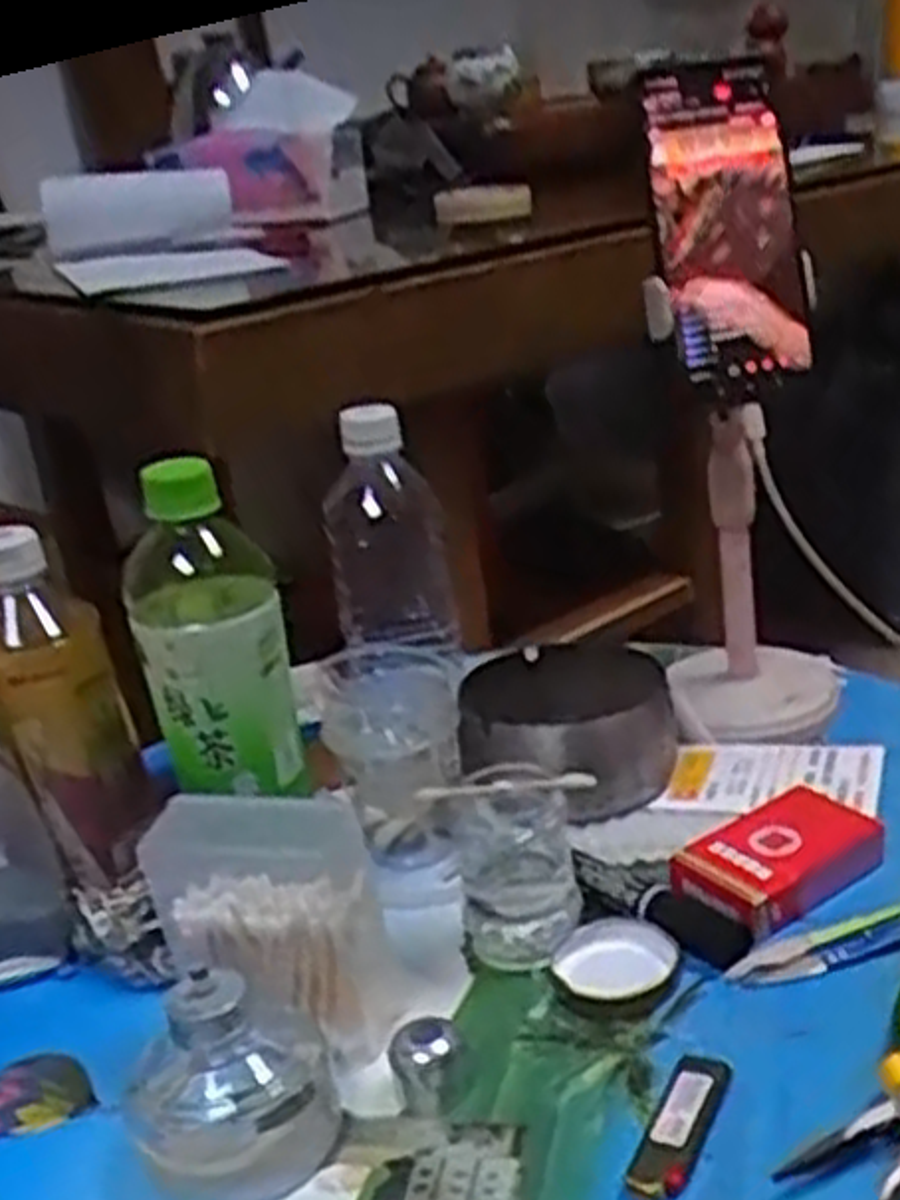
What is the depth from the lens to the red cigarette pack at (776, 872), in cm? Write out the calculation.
Opposite edges: (705, 904), (868, 814)
Physical span parallel to the image plane ≈ 8.6 cm
Span in the image = √((868 − 705)² + (904 − 814)²) = 186 px
Focal length ≈ 1340 px
Distance from the camera = focal length × physical span ÷ span in the image = 1340 × 8.6 ÷ 186 = 62.0 cm
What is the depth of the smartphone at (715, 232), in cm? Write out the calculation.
Opposite edges: (704, 62), (738, 405)
Physical span parallel to the image plane ≈ 16.9 cm
Span in the image = √((738 − 704)² + (405 − 62)²) = 345 px
Distance from the camera = focal length × physical span ÷ span in the image = 1340 × 16.9 ÷ 345 = 65.6 cm
